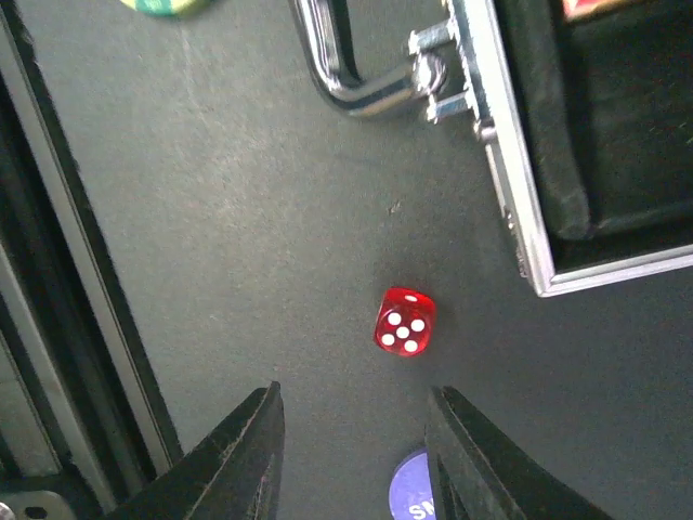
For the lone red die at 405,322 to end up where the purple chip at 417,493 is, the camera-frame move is 0 inches right, 3 inches down and 1 inch forward.
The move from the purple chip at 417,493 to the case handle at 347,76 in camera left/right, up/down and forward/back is 1 inch left, 5 inches up and 1 inch back.
